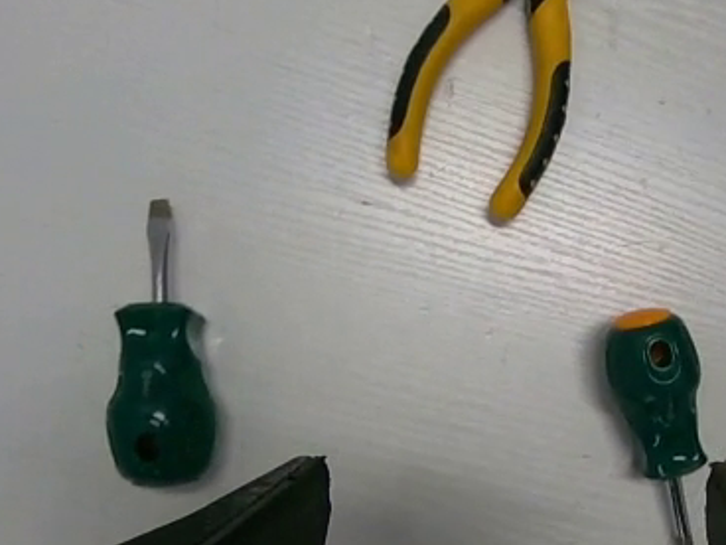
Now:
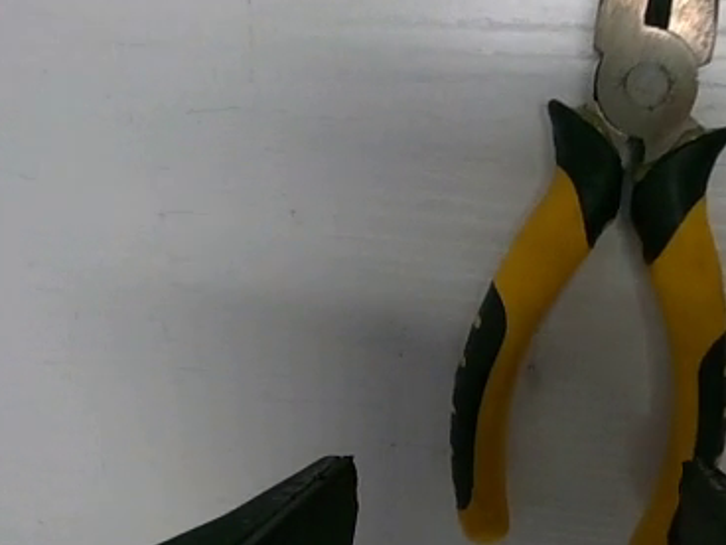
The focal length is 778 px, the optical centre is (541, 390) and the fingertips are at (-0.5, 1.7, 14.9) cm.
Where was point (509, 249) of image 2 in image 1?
out of view
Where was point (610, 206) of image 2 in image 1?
out of view
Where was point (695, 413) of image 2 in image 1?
[547, 98]
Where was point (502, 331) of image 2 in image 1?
[445, 26]
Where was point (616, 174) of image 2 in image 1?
out of view
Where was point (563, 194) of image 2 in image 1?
out of view
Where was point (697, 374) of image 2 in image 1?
[551, 76]
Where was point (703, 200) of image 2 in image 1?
out of view
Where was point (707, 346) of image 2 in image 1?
[558, 61]
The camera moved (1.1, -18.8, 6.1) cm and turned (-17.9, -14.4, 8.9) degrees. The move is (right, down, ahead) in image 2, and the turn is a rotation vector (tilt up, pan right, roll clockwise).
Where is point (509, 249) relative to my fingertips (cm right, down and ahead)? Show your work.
In image 1: out of view, so can't triangulate
Estimated depth ≈ 15.6 cm
Right of the camera = (x - centre x) × depth / focal length = (509 - 541) × 15.6 / 778 = -0.6 cm
Down from the camera = (y - centre y) × depth / focal length = (249 - 390) × 15.6 / 778 = -2.8 cm
Offset = (right, down, depth) - fingertips = (-0.6, -2.8, 15.6) - (-0.5, 1.7, 14.9) = (-0.1, -4.5, 0.7) cm
Between the fingers? no
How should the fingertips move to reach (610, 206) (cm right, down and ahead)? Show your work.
In image 1: out of view, so can't triangulate
Estimated depth ≈ 14.9 cm
Right of the camera = (x - centre x) × depth / focal length = (610 - 541) × 14.9 / 778 = 1.3 cm
Down from the camera = (y - centre y) × depth / focal length = (206 - 390) × 14.9 / 778 = -3.5 cm
Offset = (right, down, depth) - fingertips = (1.3, -3.5, 14.9) - (-0.5, 1.7, 14.9) = (1.8, -5.2, 0.0) cm
Between the fingers? no
